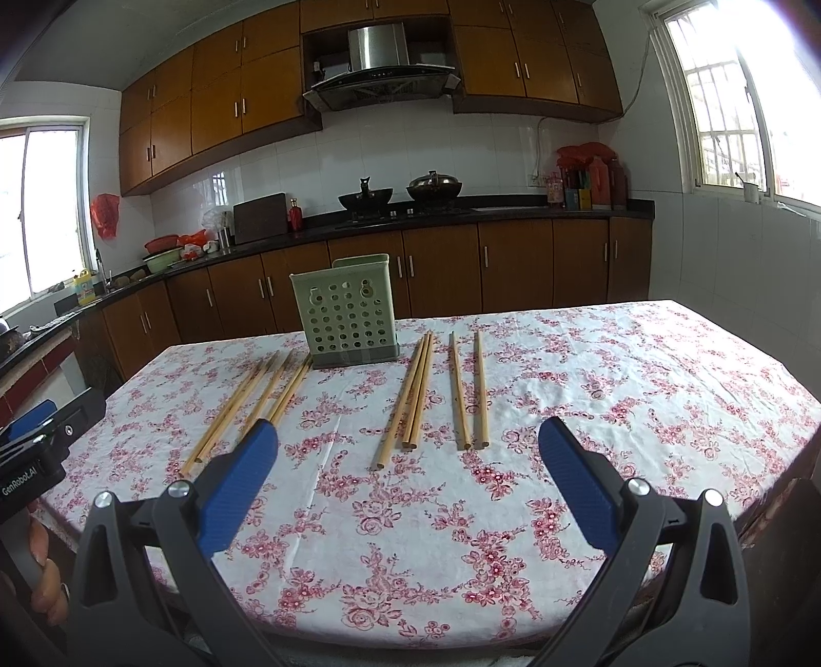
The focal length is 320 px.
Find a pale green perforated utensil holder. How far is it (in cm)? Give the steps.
Location: (346, 302)
Edges: (300, 317), (392, 306)
Size in the image = √((392 − 300)² + (317 − 306)²) = 93 px
Real size ≈ 12.6 cm
Distance = focal length × real size / size in the image = 320 × 12.6 / 93 = 43.4 cm
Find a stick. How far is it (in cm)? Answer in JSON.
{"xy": [383, 452], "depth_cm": 27.3}
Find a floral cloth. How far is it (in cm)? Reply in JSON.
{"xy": [449, 547], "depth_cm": 18.1}
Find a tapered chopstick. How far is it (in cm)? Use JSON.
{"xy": [454, 346], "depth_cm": 45.9}
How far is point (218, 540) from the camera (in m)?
0.059
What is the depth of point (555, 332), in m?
0.475
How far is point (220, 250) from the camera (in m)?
1.871
